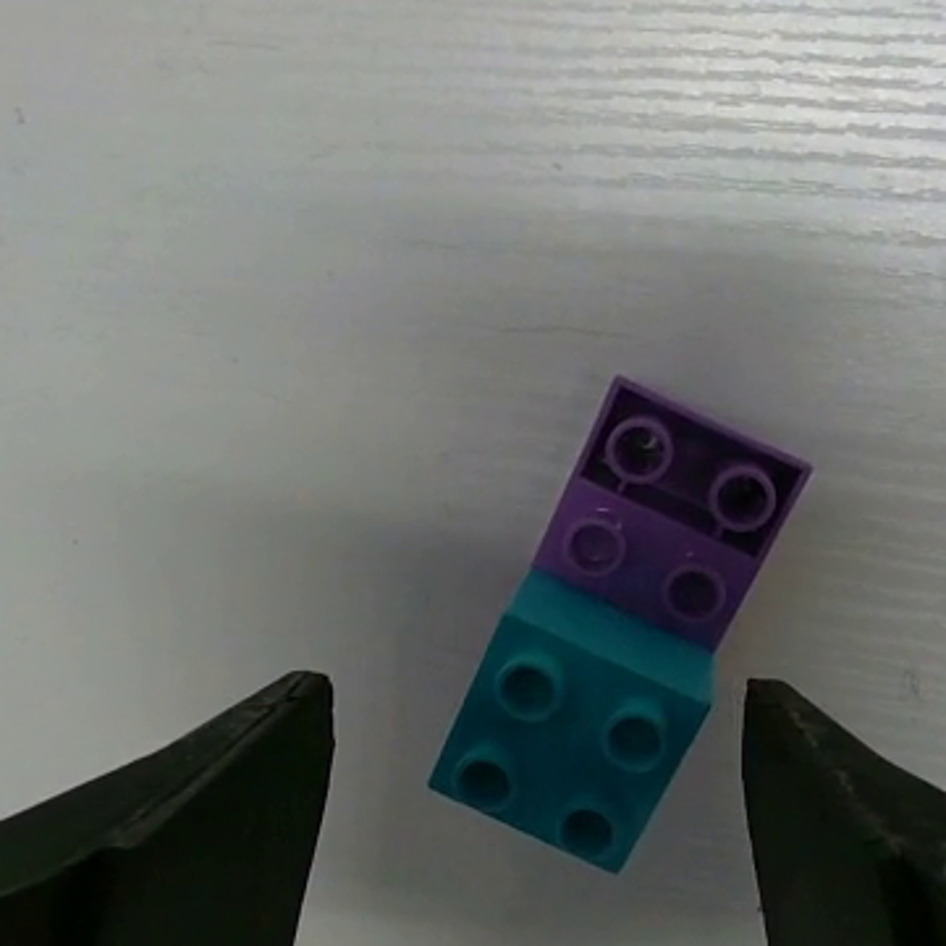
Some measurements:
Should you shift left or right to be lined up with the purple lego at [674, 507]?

I'm going with right.

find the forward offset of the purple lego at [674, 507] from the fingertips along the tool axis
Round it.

The purple lego at [674, 507] is 2 cm ahead.

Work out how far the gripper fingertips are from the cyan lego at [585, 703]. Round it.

The cyan lego at [585, 703] is 1 cm away.

